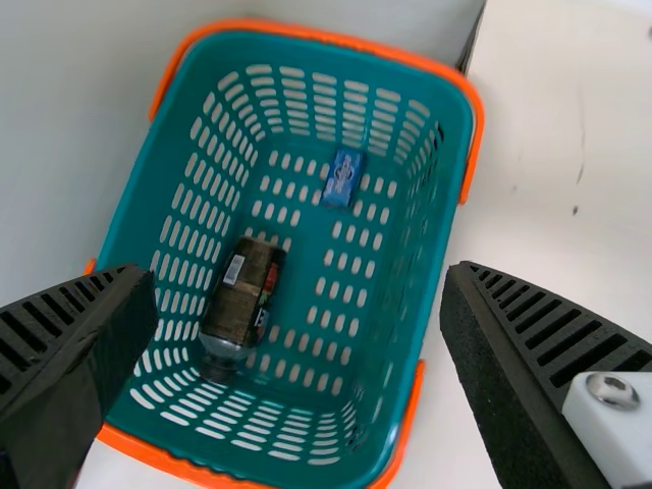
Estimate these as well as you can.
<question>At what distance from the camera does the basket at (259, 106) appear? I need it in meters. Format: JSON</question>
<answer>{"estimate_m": 0.459}</answer>
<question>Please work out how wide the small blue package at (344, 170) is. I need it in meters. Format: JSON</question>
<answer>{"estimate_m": 0.040}</answer>
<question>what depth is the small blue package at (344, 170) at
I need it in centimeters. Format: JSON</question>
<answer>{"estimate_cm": 50.1}</answer>
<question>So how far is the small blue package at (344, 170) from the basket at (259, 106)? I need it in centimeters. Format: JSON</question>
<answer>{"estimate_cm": 12.8}</answer>
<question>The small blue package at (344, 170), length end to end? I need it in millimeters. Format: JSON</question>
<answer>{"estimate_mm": 77}</answer>
